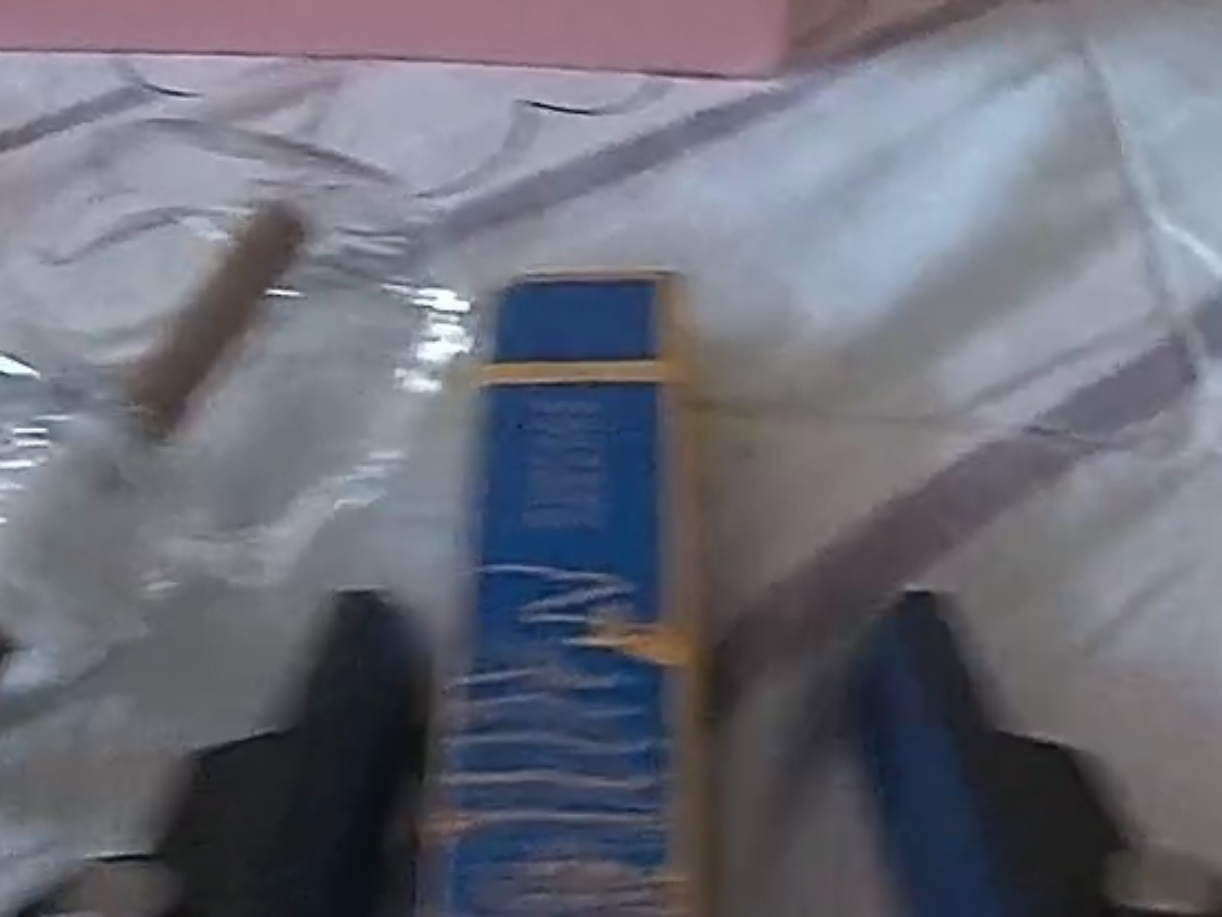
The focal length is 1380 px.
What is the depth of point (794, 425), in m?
0.14
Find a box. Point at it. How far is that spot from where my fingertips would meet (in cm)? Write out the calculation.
Where the fingertips would meet: pixel (637, 671), depth ~ 12.9 cm
Box: pixel (563, 822), depth ~ 9.4 cm
Ahead = object depth - fingertip depth = 9.4 - 12.9 = -3.5 cm
Right of the fingertips ~ -0.6 cm
Down from the fingertips ~ 0.2 cm
Total distance = sqrt(ahead**2 + right**2 + down**2) = sqrt((-3.5)**2 + (-0.6)**2 + 0.2**2) = 3.6 cm
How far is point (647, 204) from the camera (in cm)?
16.6
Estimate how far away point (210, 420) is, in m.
0.13
